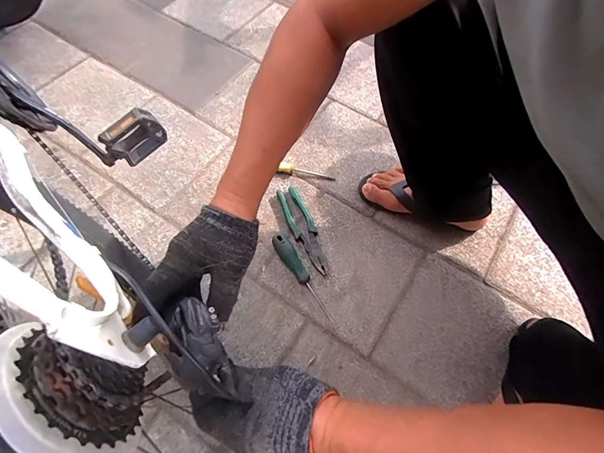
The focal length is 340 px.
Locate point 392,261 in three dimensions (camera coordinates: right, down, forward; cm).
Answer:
(18.0, 7.1, 67.3)

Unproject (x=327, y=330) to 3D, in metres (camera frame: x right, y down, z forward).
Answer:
(0.047, 0.188, 0.611)

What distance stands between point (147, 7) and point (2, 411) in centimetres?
113.4

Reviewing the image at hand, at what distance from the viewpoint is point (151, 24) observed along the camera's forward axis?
3.102 feet

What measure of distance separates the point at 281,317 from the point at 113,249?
301 millimetres

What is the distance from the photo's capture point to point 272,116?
14.62 inches

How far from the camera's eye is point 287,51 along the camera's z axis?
1.171ft

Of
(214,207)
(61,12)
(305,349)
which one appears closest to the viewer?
(214,207)

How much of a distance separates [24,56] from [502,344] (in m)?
1.302

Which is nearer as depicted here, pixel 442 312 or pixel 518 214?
pixel 442 312

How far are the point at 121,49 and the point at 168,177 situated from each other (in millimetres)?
433

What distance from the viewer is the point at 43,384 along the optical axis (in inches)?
8.74

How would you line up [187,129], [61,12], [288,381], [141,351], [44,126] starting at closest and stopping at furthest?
1. [141,351]
2. [288,381]
3. [44,126]
4. [187,129]
5. [61,12]

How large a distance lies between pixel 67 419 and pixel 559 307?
0.765 meters

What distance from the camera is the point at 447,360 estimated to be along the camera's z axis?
59.0cm

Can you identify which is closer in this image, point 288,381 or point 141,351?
point 141,351

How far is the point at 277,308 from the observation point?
2.051 feet

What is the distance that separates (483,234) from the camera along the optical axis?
702 millimetres

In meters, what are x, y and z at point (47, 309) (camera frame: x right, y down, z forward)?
(-0.156, 0.051, 0.205)

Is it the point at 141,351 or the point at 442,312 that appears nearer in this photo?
the point at 141,351

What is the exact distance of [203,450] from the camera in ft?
1.694

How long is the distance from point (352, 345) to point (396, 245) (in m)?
0.221

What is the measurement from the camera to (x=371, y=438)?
27.6cm
